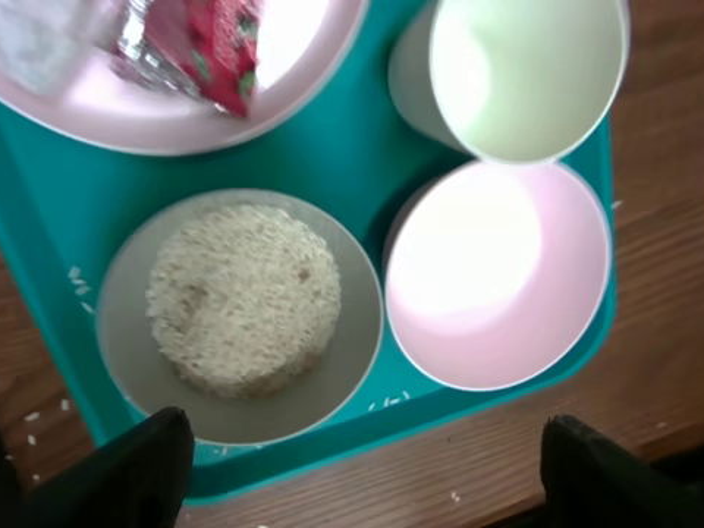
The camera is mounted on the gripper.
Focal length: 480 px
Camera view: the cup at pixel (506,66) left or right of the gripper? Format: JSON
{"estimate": "right"}
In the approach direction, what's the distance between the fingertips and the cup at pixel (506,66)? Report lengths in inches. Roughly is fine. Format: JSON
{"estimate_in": 7}
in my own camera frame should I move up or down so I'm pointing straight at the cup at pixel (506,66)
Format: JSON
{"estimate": "up"}
